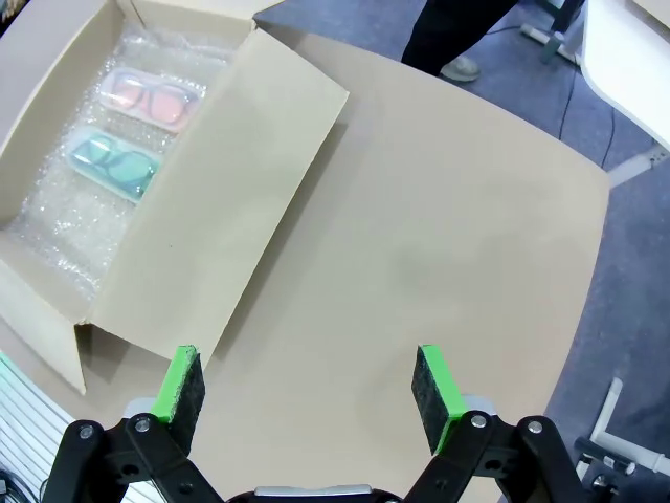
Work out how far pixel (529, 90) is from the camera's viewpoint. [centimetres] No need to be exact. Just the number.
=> 142
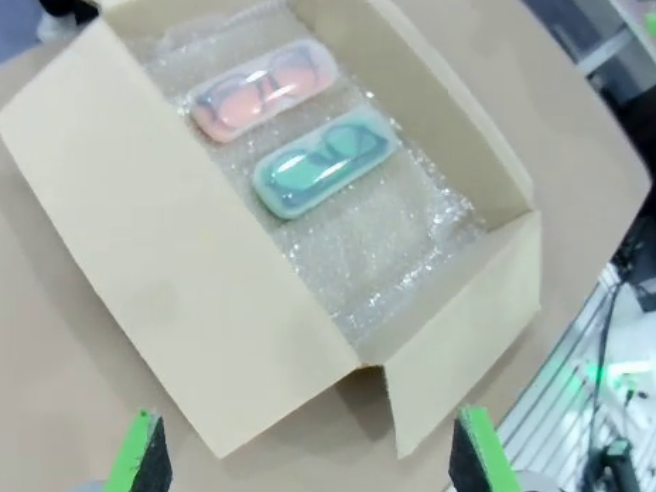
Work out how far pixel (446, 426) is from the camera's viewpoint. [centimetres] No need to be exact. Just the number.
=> 48
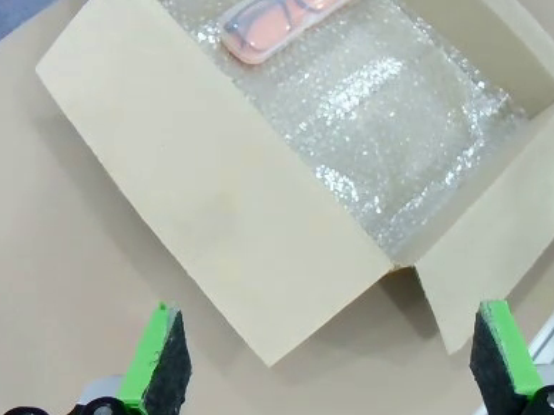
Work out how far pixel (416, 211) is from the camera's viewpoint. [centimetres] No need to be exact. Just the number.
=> 47
